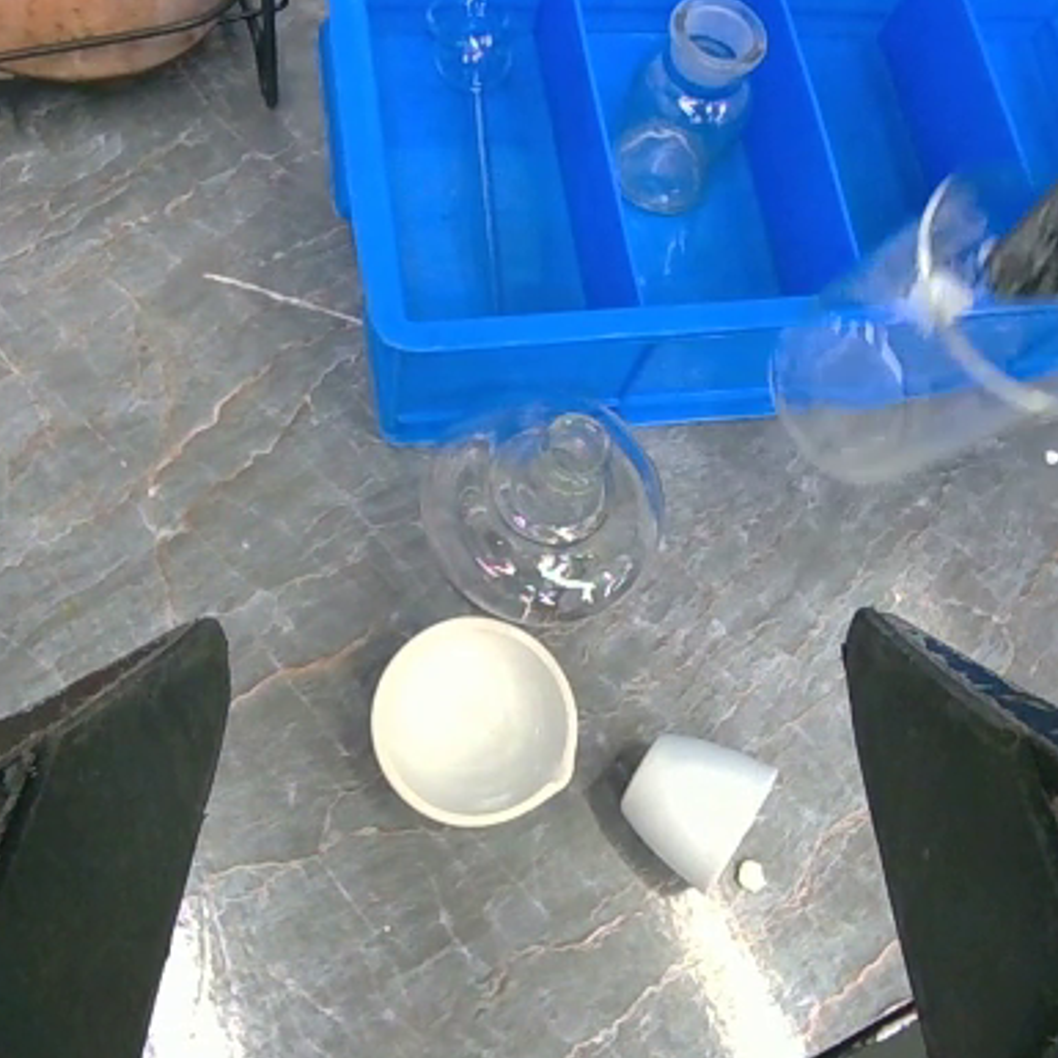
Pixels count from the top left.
1. If this photo were flipped top to bottom, which half would the white cup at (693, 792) appear in, left or right?
right
2. Pushed sideways the short way to the frame's border, which border does the white cup hit, right or left?
right
